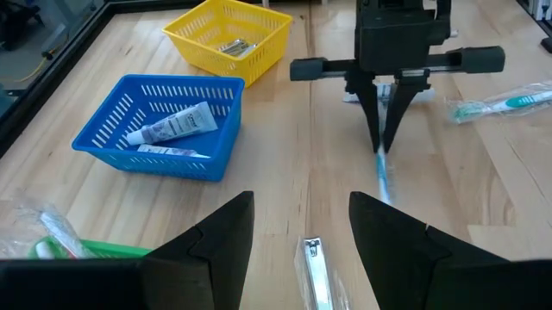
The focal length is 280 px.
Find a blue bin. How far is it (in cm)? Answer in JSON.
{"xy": [113, 137], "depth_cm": 31.1}
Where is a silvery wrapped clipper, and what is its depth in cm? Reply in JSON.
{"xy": [315, 267], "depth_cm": 22.9}
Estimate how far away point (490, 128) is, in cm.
30.6
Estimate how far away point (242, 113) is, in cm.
35.5
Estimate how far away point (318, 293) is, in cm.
21.9
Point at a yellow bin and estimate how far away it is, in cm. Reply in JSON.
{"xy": [258, 52], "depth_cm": 34.8}
